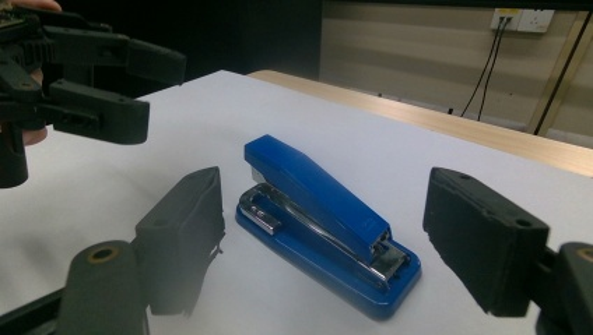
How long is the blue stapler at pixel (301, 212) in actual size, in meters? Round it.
0.13 m

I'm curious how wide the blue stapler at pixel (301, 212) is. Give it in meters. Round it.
0.06 m

